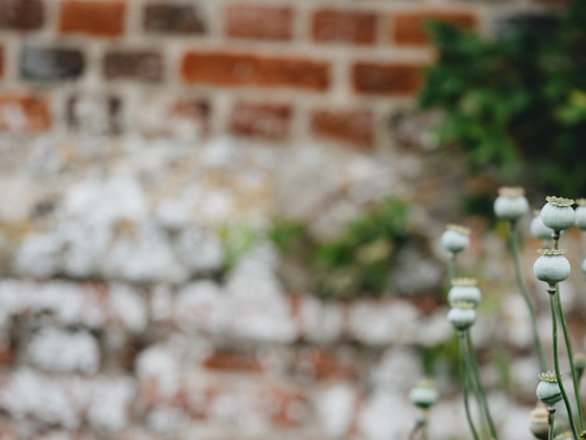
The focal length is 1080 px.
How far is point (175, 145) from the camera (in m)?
1.62
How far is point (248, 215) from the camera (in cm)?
161.3
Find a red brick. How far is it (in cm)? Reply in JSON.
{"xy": [254, 71], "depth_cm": 160.7}
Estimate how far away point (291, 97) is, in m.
1.61
